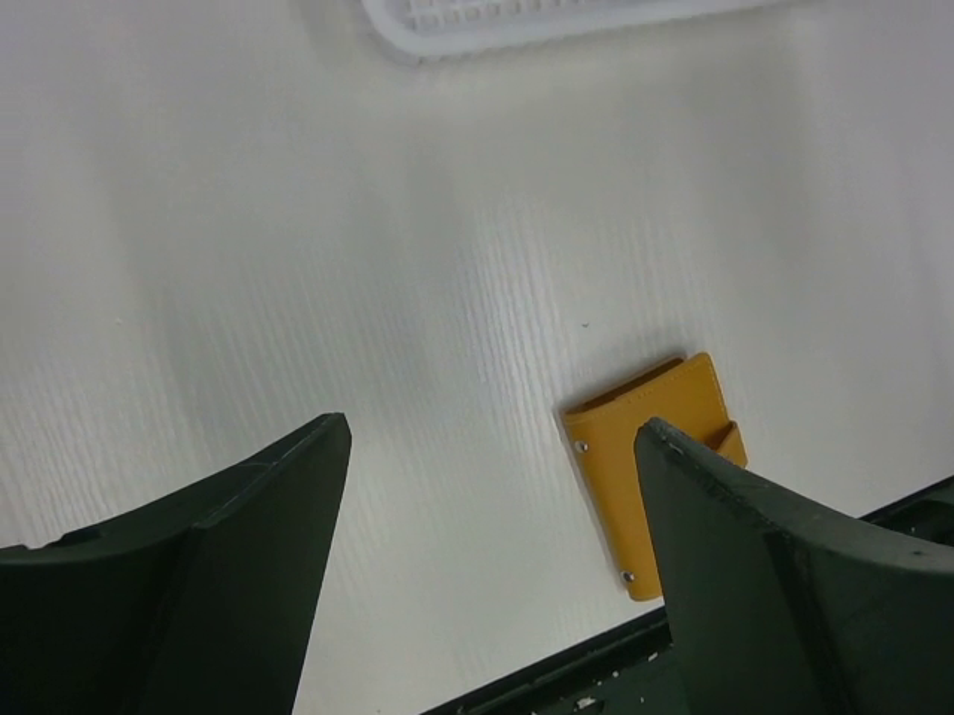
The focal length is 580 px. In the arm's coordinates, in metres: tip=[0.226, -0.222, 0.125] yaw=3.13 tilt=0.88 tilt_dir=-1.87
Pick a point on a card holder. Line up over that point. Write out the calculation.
Card holder: pixel (680, 391)
Spot straight below the gripper: (410, 392)
Offset right in the picture ~ 0.128 m
Offset up in the picture ~ -0.003 m
Picture right, in the arm's axes = (cos(yaw), sin(yaw)) = (cos(3.13), sin(3.13)) = (-1.000, 0.012)
Picture up, in the arm's axes = (-sin(yaw), cos(yaw)) = (-0.012, -1.000)
Move = offset right * picture right + offset up * picture up = 0.128 * (-1.000, 0.012) + (-0.003) * (-0.012, -1.000) = (-0.128, 0.005) m
New position = tip + move = (0.226, -0.222) + (-0.128, 0.005) = (0.098, -0.217) m
Length of the move = sqrt((-0.128)**2 + 0.005**2) = 0.128 m
Already lined up (within 0.02 m)? 0.128 >= 0.02, so no
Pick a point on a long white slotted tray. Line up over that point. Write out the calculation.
Long white slotted tray: pixel (425, 33)
Spot straight below the gripper: (410, 392)
Offset right in the picture ~ -0.002 m
Offset up in the picture ~ 0.132 m
Picture right, in the arm's axes = (cos(yaw), sin(yaw)) = (cos(3.13), sin(3.13)) = (-1.000, 0.012)
Picture up, in the arm's axes = (-sin(yaw), cos(yaw)) = (-0.012, -1.000)
Move = offset right * picture right + offset up * picture up = -0.002 * (-1.000, 0.012) + 0.132 * (-0.012, -1.000) = (0.000, -0.132) m
New position = tip + move = (0.226, -0.222) + (0.000, -0.132) = (0.226, -0.354) m
Length of the move = sqrt(0.000**2 + (-0.132)**2) = 0.132 m
Already lined up (within 0.02 m)? 0.132 >= 0.02, so no
